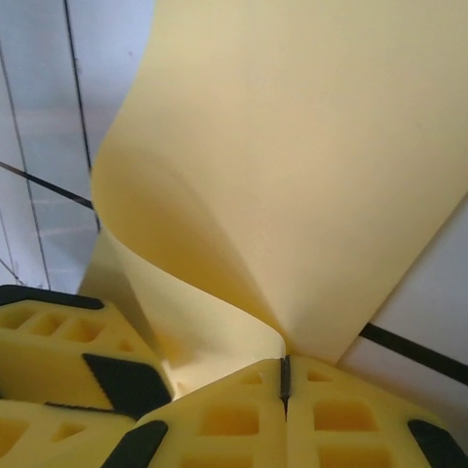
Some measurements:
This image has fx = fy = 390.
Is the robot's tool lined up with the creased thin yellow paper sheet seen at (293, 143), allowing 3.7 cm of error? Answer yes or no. no
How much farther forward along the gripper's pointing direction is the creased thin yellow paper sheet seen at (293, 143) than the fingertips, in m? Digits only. 0.014
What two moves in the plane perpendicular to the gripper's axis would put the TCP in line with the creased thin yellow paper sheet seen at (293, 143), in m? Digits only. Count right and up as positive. [0.001, 0.054]
